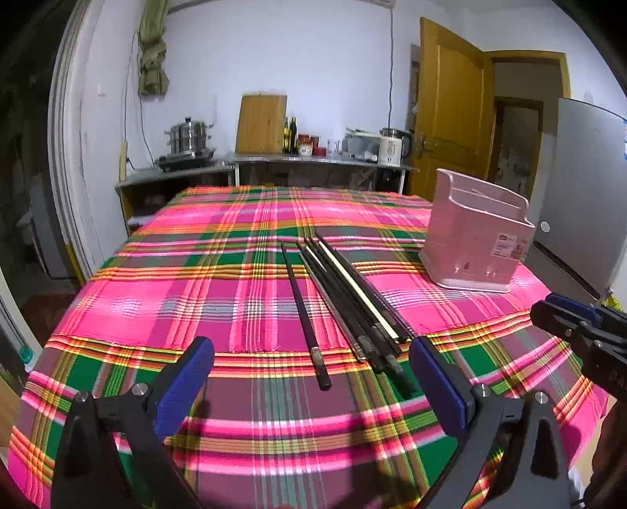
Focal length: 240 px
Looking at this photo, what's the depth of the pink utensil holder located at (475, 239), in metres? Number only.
0.244

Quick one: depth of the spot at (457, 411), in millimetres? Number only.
57

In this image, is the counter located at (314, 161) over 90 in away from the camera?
No.

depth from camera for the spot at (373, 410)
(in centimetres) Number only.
14.6

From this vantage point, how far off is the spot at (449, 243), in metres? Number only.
0.262

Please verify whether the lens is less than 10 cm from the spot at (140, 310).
No.

